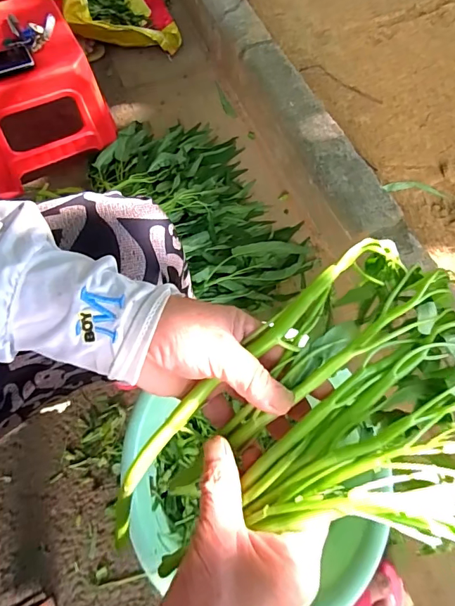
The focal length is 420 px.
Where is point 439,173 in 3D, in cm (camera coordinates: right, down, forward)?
(43.0, -27.4, 82.2)

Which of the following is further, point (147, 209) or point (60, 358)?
point (147, 209)

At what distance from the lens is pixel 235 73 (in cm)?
88.5

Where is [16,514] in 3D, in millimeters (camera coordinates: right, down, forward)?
(-303, 280, 680)

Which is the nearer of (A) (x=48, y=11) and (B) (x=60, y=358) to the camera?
(B) (x=60, y=358)

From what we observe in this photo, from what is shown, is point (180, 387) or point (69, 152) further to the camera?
point (69, 152)

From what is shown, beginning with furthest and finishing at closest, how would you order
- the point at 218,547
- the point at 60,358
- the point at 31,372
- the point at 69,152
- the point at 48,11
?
the point at 69,152 > the point at 48,11 > the point at 31,372 > the point at 60,358 > the point at 218,547

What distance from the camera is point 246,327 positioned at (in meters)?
0.308

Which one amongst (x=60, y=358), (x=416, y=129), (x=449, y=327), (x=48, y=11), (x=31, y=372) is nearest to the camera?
(x=60, y=358)

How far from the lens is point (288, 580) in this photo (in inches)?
10.07

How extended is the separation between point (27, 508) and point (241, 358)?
0.555 metres

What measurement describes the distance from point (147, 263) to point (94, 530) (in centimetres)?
51.0

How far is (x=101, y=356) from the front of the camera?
10.99 inches

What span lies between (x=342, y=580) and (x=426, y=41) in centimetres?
109.5

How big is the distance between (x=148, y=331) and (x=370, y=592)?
56.4cm

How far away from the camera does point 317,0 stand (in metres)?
0.944

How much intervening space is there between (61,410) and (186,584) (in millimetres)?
525

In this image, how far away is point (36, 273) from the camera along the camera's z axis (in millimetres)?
264

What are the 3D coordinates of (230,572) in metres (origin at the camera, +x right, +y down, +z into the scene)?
(0.000, 0.129, 0.254)

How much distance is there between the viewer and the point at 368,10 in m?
0.940

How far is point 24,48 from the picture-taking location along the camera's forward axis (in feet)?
1.990

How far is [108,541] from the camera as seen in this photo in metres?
0.681

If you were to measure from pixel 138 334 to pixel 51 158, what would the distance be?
2.120 ft
